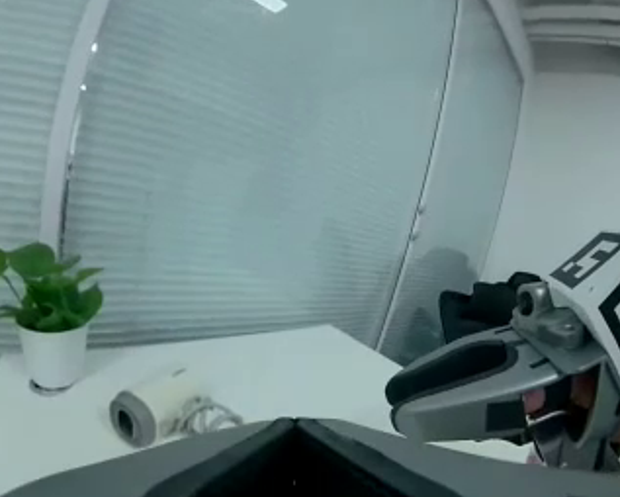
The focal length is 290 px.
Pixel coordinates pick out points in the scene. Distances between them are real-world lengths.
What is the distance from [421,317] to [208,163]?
3.974 ft

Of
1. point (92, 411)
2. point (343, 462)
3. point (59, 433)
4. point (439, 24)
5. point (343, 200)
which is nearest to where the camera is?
point (343, 462)

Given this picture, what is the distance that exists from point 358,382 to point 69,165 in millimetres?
694

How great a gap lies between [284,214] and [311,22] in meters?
0.49

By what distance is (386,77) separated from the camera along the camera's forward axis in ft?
2.76

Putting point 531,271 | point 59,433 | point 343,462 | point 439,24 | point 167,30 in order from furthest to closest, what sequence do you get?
point 531,271 → point 439,24 → point 167,30 → point 59,433 → point 343,462

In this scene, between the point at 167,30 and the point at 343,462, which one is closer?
the point at 343,462

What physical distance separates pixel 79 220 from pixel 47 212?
0.07 meters

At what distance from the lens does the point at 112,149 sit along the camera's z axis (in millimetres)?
453

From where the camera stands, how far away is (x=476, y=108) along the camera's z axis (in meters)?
1.27

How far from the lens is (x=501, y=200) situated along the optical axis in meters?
1.79

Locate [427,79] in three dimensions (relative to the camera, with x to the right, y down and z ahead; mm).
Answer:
(428, -618, 974)

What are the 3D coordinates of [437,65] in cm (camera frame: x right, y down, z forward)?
(48.3, -69.6, 99.4)

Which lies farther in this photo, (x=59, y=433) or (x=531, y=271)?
(x=531, y=271)

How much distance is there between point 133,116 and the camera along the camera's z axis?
463mm

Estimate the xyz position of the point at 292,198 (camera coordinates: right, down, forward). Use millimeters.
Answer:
(-43, -126, 735)

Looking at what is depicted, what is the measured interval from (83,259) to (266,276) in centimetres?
41.8

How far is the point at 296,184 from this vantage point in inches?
28.83

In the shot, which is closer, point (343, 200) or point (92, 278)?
point (92, 278)

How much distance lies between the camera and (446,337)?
3.701 ft

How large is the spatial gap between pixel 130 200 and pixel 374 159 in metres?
0.69

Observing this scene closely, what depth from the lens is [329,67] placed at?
706 millimetres

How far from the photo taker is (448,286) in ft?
4.99
